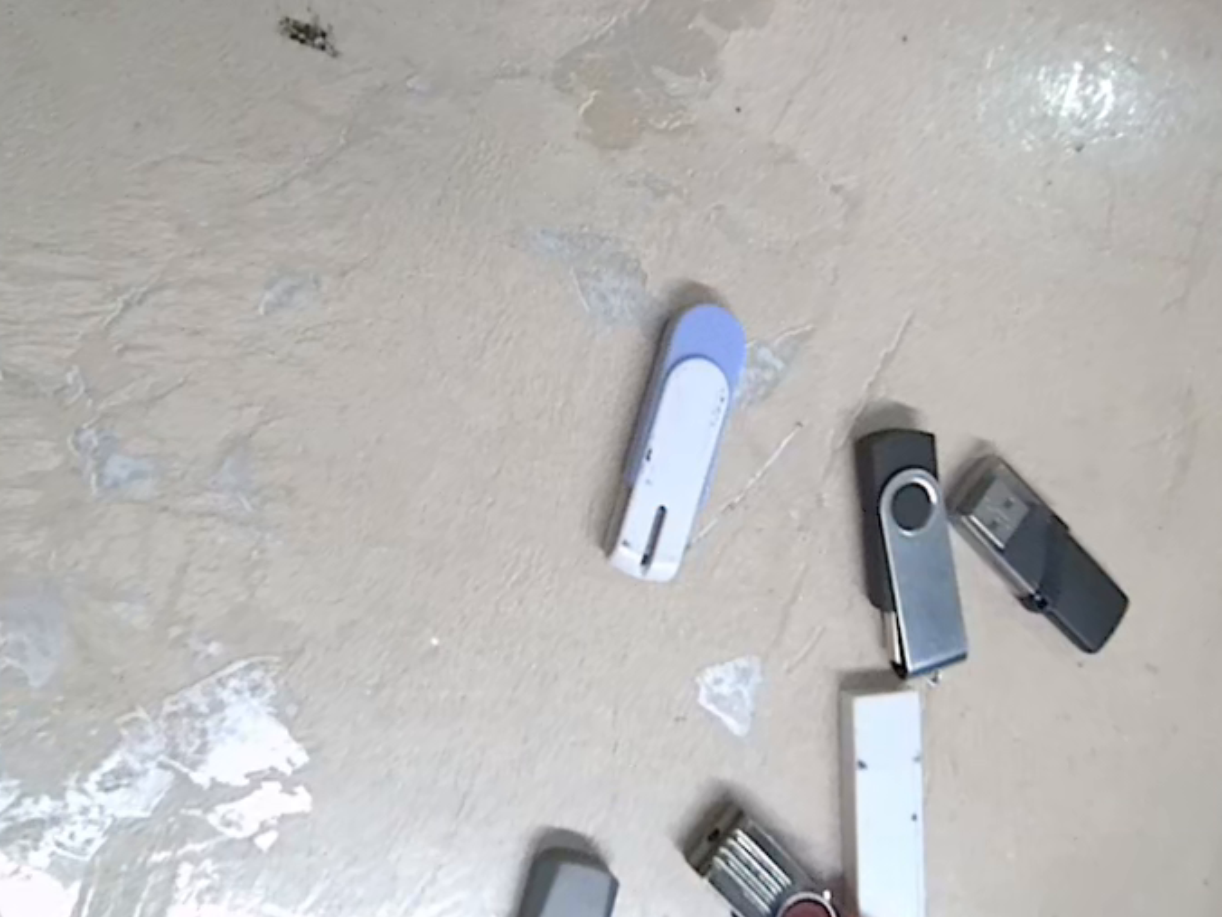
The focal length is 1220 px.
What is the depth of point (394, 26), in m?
0.265
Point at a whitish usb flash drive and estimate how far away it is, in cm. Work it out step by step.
Position in the image: (704, 351)
Edge pixels: (638, 576), (717, 307)
Size in the image = √((717 - 638)² + (576 - 307)²) = 280 px
Actual size ≈ 5.9 cm
Depth = focal length × actual size / size in the image = 1220 × 5.9 / 280 = 25.7 cm
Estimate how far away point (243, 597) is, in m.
0.256
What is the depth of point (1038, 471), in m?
0.306
